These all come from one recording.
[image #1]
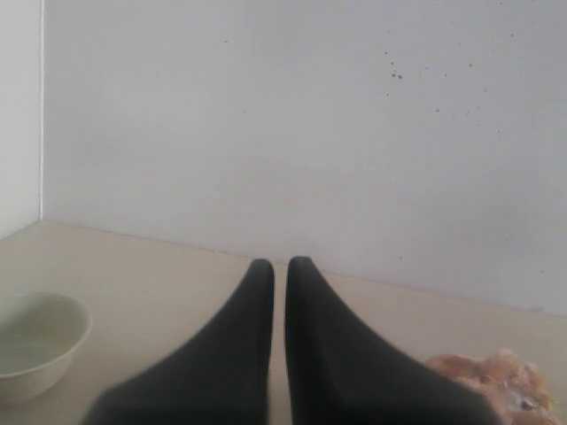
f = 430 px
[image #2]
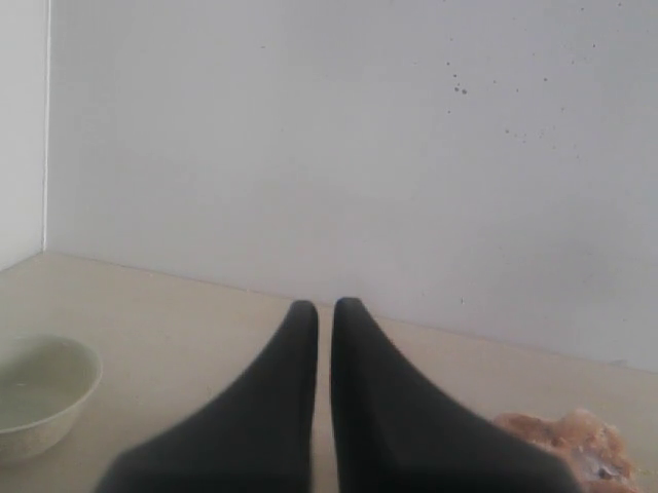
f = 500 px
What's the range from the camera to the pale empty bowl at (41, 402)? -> 0.423 m
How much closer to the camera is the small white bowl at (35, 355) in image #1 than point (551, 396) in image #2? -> 0.177 m
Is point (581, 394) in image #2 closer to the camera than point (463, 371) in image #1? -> No
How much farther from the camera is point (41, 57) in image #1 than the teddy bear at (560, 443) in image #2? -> 0.288 m
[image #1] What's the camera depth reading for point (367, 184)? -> 0.656 m
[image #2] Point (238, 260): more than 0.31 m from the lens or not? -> Yes
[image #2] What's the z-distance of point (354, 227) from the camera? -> 0.677 m
